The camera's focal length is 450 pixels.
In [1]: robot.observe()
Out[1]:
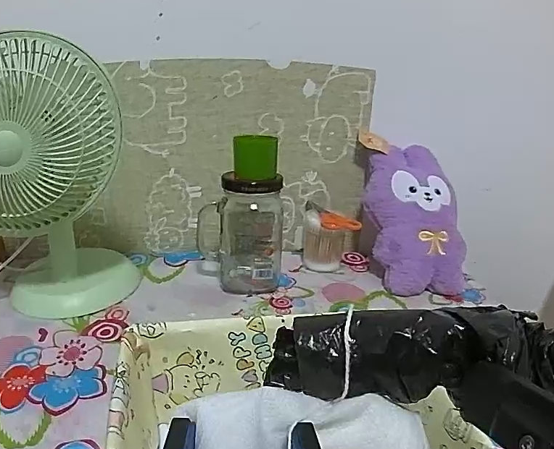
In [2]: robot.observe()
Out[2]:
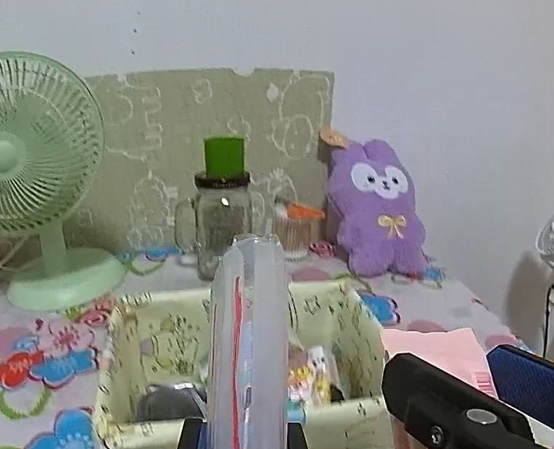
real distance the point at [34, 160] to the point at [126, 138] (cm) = 24.1
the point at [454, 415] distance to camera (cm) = 9.0
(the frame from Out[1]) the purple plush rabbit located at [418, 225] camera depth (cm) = 56.0
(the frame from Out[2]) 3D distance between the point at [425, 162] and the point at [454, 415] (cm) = 71.4
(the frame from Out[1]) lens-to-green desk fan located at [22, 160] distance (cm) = 36.0
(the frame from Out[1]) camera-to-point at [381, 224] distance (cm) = 58.8
